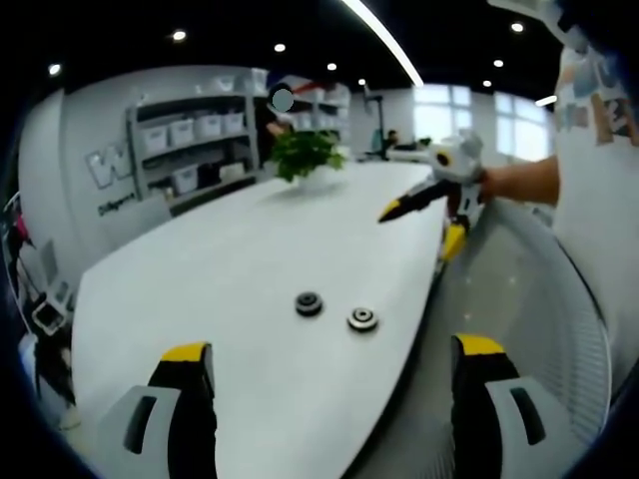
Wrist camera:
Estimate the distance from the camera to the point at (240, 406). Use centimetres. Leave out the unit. 18
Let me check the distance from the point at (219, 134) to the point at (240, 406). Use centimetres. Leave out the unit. 243
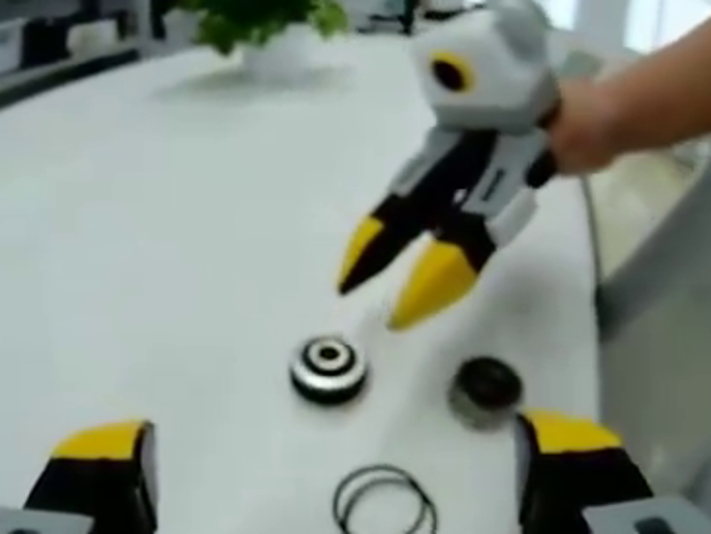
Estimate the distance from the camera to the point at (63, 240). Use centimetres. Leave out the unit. 31
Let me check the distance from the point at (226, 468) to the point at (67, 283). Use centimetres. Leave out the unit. 21
